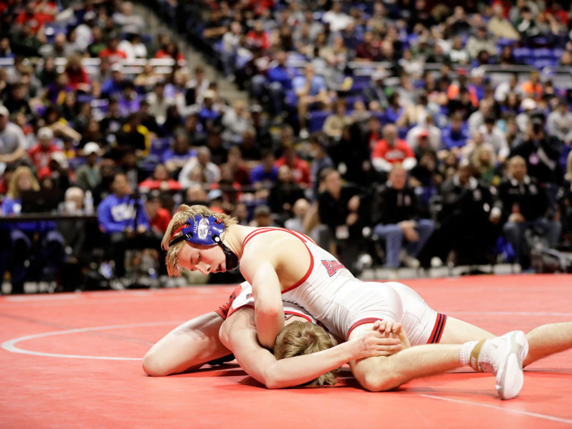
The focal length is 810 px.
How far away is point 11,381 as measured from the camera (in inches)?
162

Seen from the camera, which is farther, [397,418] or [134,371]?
[134,371]

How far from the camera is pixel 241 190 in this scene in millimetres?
10964

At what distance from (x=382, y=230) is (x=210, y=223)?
22.0ft

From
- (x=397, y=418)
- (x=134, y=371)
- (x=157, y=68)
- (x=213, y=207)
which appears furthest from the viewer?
(x=157, y=68)

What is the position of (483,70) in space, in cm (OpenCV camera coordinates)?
(421, -308, 1729)

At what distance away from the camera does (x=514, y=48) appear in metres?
18.7

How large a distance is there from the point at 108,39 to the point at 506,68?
27.5 feet

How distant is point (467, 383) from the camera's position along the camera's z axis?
373 centimetres

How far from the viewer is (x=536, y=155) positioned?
39.9 ft

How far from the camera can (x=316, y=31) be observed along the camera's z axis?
56.9ft

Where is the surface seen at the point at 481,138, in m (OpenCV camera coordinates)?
(3.05, -1.18, 12.65)

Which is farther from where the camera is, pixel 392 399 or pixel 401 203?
pixel 401 203

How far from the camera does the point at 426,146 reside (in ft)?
42.2

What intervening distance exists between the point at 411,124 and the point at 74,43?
6251mm

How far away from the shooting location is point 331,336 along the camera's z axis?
4005 mm

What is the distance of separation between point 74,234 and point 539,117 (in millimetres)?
7787

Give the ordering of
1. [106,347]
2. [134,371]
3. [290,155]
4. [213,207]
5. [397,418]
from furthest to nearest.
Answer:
[290,155] > [213,207] > [106,347] > [134,371] > [397,418]

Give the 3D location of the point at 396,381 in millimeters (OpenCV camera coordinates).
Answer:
(484, 730, 3545)

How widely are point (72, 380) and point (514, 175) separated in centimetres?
828

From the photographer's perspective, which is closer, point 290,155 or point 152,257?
point 152,257

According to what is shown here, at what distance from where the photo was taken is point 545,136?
43.3 ft

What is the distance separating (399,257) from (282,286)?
6.91 m
